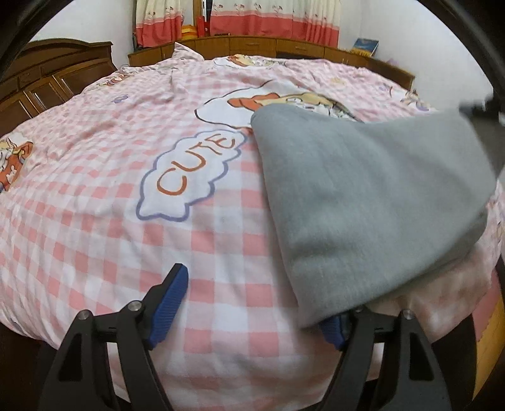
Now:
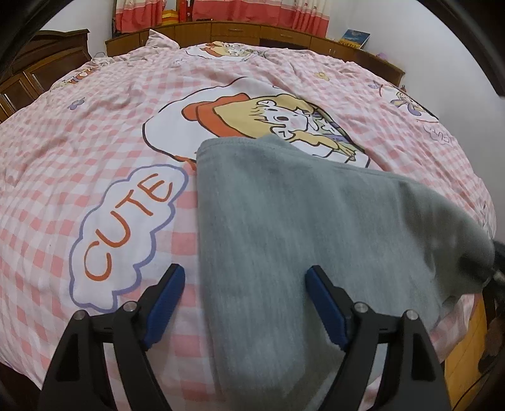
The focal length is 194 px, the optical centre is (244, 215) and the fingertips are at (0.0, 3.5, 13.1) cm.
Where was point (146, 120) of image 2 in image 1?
[195, 109]
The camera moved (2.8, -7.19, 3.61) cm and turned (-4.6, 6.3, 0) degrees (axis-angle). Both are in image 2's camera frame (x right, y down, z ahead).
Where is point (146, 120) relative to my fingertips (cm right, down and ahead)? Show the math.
Same point in image 1: (195, 109)
Lens distortion: large, but it mostly cancels out here
With the camera's turn undone = (195, 109) rotated by (4.6, -6.3, 0) degrees = (168, 83)
Parallax in y = 83 − 120 = -37 px
Pixels from centre = 83 − 215 = -132 px
Depth = (focal length × move down − pixels from centre × move ahead) / parallax = (194 × (-7.19) − (-132) × 3.61) / (-37) = (-1394.86 − (-476.52)) / (-37) = -918.34 / (-37) = 24.8 cm
Right of the camera ≈ -15.2 cm
Down from the camera ≈ -14.9 cm
Offset = (right, down, depth) − fingertips = (-15.2, -14.9, 24.8) − (0.0, 3.5, 13.1) = (-15.2, -18.4, 11.7) cm
Between the fingers? no
